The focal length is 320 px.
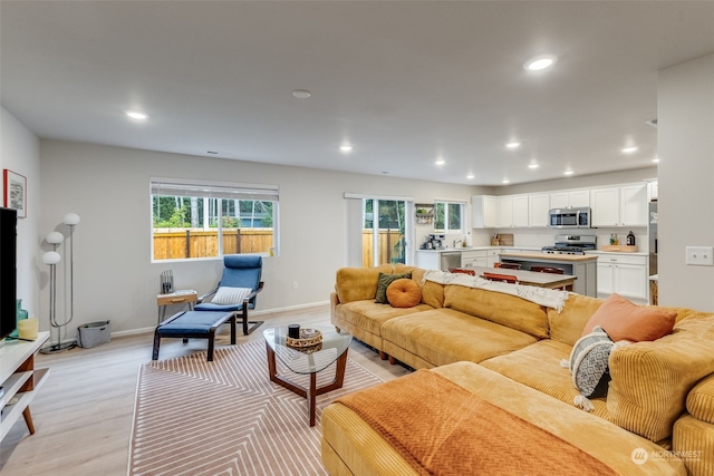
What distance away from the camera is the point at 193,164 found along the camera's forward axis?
455cm

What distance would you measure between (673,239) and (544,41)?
1563 mm

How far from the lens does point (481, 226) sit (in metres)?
7.69

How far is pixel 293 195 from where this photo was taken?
5324mm

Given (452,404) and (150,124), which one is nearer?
(452,404)

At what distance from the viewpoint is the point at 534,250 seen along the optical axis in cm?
714

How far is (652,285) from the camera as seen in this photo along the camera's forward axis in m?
3.62

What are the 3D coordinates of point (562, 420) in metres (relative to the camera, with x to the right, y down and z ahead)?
(0.91, 0.81, 1.40)

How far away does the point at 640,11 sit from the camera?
1.56 metres

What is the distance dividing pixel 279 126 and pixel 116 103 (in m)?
1.36

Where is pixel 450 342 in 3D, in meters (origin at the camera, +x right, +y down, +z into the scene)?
(0.71, 0.79, 2.41)

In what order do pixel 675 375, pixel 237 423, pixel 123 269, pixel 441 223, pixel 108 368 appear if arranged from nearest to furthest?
pixel 675 375 < pixel 237 423 < pixel 108 368 < pixel 123 269 < pixel 441 223

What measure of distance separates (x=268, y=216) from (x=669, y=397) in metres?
4.91

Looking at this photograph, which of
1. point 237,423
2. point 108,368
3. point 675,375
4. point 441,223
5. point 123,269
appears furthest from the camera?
point 441,223

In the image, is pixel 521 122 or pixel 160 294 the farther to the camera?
pixel 160 294

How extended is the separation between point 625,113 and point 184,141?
15.2 ft

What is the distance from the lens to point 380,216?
6531 mm

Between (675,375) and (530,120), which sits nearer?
(675,375)

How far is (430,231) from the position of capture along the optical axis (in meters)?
7.12

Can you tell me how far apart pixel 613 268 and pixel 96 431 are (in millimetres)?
7301

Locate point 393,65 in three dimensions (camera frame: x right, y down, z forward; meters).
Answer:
(0.24, -1.13, 2.08)

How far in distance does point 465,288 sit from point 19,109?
14.4 ft

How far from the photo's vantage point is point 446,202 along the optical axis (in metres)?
7.47
